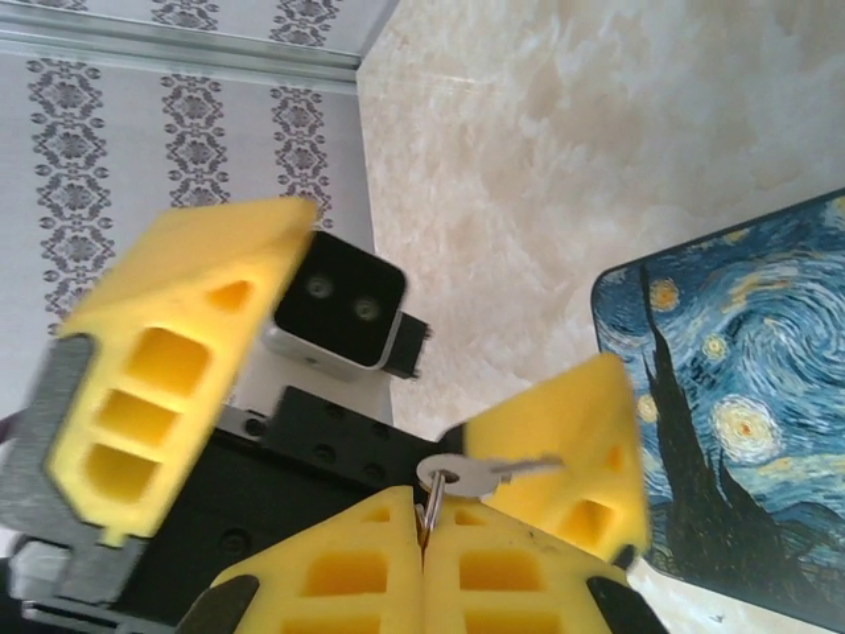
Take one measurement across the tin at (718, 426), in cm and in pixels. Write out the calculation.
Physical span ≈ 12.9 cm
Opposite edges: (718, 233), (718, 592)
Span in the image = 592 − 233 = 359 px
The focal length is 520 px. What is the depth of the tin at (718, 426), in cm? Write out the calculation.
Depth = focal length × physical span / span in the image = 520 × 12.9 / 359 = 18.7 cm
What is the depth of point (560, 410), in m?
0.111
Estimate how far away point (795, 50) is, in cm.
21.7
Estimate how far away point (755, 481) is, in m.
0.172
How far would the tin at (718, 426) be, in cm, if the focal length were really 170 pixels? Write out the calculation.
Depth = focal length × physical span / span in the image = 170 × 12.9 / 359 = 6.1 cm
